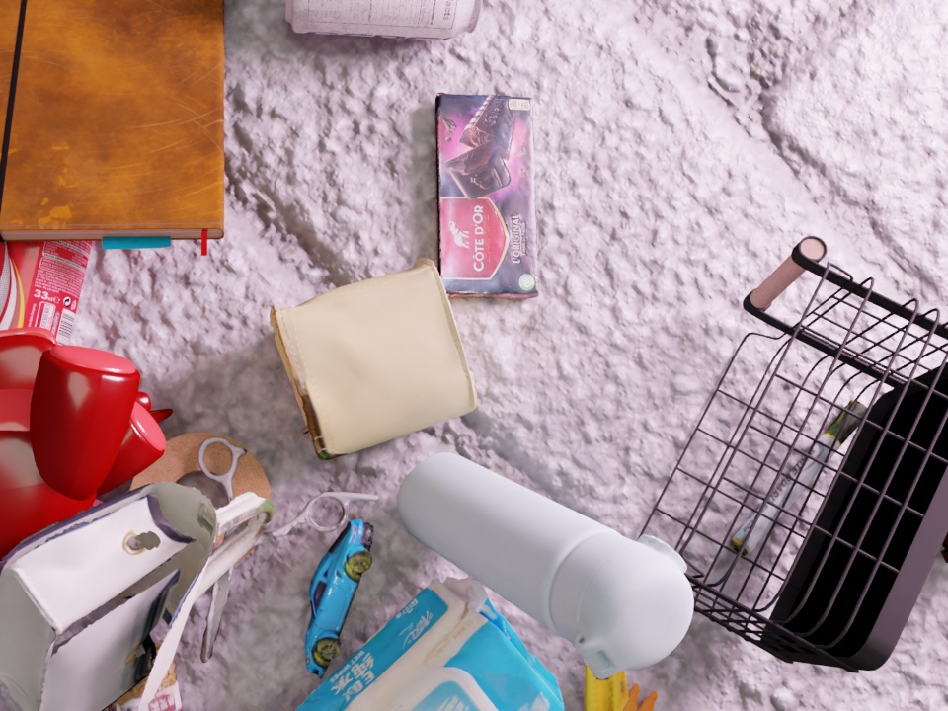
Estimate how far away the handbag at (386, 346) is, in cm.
61.3
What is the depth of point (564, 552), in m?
0.507
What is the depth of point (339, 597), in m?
0.587
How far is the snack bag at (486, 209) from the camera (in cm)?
66.6
